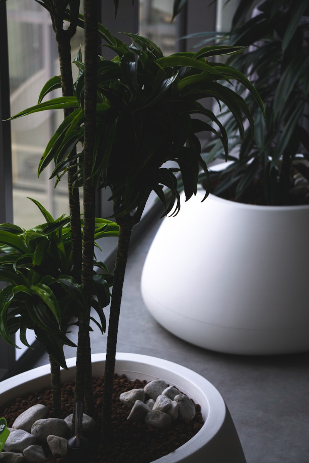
Of the dracaena plant seen at 141,134 and pixel 127,369, the one with the larger depth is pixel 127,369.
The depth of the green leaf seen at 48,106 is 5.2 feet.
The distance from the camera to pixel 209,84 is 5.2 feet.
distance from the dracaena plant seen at 141,134 to the green leaf seen at 48,106 is roughly 0.6 feet
Pixel 209,84 and pixel 187,168 sit about 0.6 feet from each other.
The estimated depth of pixel 27,271 from the camera is 6.1 feet.
Pixel 27,271 lies at a distance from pixel 127,369 of about 1.8 feet.
